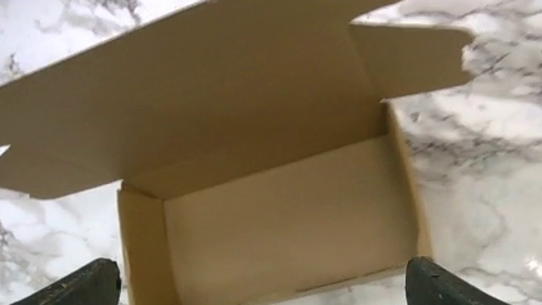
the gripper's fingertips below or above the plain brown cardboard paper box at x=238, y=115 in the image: below
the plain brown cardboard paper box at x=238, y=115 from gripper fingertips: 13cm
